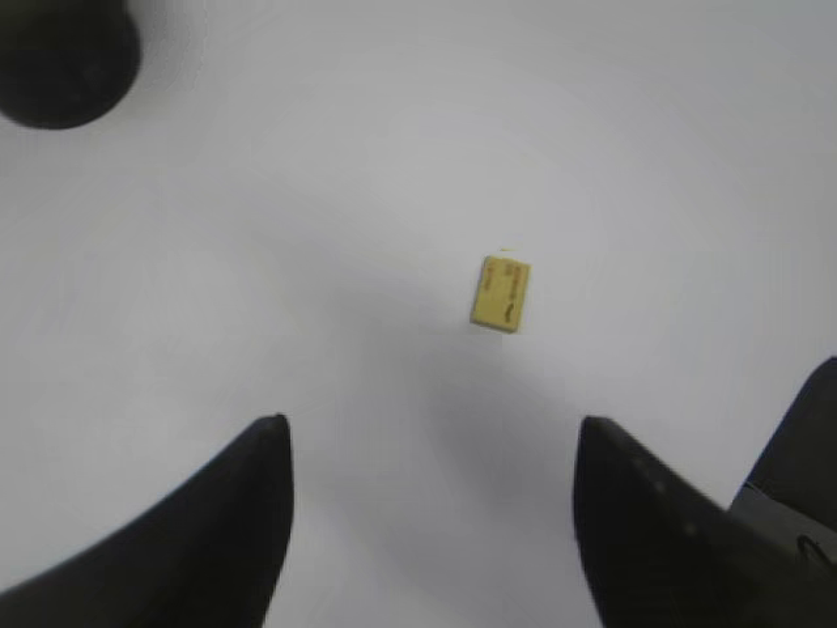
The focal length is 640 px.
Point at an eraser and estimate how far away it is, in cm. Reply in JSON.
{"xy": [502, 293], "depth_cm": 29.0}
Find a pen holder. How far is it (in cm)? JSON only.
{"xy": [59, 50], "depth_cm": 27.0}
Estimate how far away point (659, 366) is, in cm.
30.0
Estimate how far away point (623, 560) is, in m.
0.095
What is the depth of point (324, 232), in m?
0.303
